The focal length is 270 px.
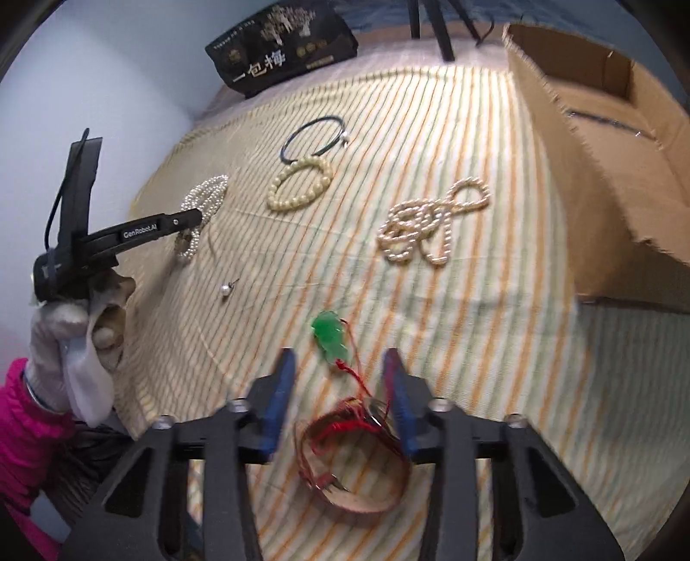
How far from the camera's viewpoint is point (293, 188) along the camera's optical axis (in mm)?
208

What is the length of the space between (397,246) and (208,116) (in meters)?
0.57

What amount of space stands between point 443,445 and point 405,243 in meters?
0.11

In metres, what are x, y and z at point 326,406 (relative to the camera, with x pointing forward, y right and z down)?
(0.132, -0.007, 0.064)

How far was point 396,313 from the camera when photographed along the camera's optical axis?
13.7cm

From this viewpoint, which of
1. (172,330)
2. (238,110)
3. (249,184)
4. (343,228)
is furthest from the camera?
(238,110)

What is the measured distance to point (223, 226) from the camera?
23.3 cm

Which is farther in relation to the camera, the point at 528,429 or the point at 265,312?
the point at 265,312

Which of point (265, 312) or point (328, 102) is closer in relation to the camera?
point (265, 312)

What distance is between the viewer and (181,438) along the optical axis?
6.3 cm

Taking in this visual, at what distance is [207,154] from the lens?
1.073ft

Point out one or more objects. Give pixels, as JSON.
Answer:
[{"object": "brown leather bracelet", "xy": [354, 465]}, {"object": "black bangle", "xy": [312, 136]}, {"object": "knotted pearl strand", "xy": [431, 225]}, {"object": "open cardboard box", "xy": [604, 151]}, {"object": "cream bead bracelet", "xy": [301, 185]}, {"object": "necklace", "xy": [202, 202]}]

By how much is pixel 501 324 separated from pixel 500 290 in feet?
0.06

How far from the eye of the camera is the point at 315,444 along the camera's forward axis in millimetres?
126

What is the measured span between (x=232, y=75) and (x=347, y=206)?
41.3cm

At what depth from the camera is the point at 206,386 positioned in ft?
0.57

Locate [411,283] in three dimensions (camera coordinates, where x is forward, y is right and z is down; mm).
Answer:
(139, 38, -2)

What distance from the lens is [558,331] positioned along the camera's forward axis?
0.10 metres
